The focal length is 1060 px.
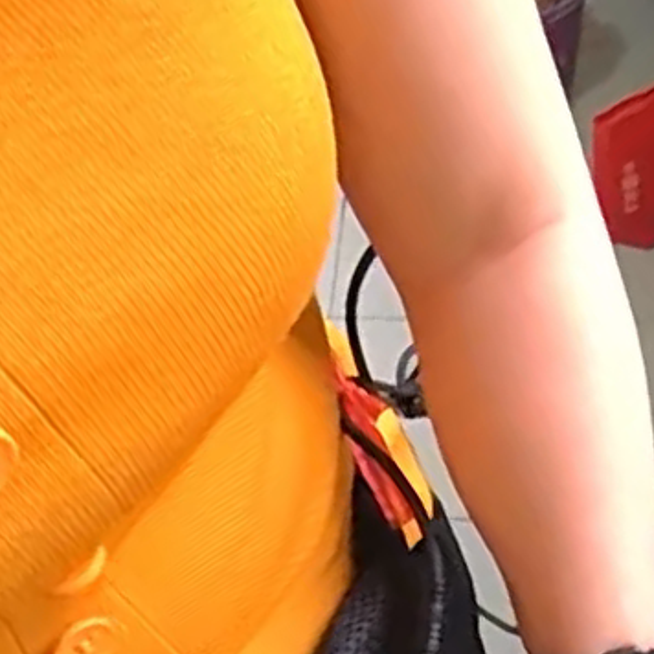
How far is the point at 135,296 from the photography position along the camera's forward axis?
220mm

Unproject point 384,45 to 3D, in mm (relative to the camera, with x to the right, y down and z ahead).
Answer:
(15, -69, 272)

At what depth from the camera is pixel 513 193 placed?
306mm

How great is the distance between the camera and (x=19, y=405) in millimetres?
209

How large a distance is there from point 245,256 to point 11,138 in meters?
0.058

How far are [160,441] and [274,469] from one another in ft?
0.311

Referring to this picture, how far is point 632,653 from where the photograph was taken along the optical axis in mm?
311

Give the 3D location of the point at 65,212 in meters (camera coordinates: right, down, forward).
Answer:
(-0.046, -0.020, 0.205)

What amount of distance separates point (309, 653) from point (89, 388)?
0.596ft

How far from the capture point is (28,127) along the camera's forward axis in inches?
7.83

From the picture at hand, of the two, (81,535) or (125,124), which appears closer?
(125,124)

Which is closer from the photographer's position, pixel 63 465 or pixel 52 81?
pixel 52 81

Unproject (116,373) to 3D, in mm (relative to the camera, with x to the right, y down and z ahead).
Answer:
(-41, 10, 223)

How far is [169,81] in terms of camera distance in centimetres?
21.2

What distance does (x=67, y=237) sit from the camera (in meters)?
0.206

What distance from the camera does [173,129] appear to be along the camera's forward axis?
21.4 centimetres

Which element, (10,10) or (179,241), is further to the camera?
(179,241)

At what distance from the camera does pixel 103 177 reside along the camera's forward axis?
207mm

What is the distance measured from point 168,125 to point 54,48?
0.025m

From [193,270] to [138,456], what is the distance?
4.4 cm
